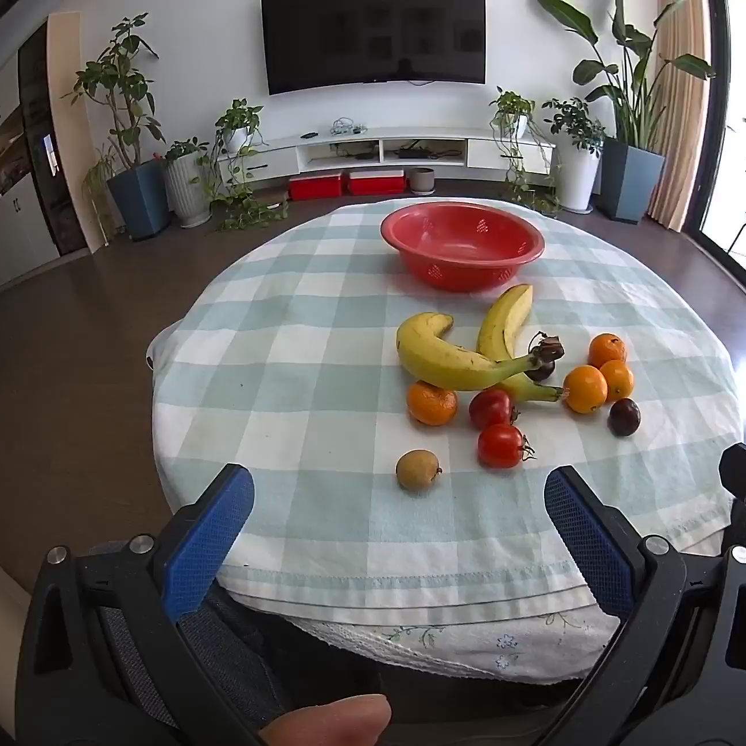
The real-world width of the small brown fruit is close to 3.0 centimetres.
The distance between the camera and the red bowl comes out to 48.6 centimetres.
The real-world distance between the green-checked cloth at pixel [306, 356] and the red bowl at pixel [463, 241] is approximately 29.2 centimetres.
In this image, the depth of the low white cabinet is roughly 196.1 centimetres.
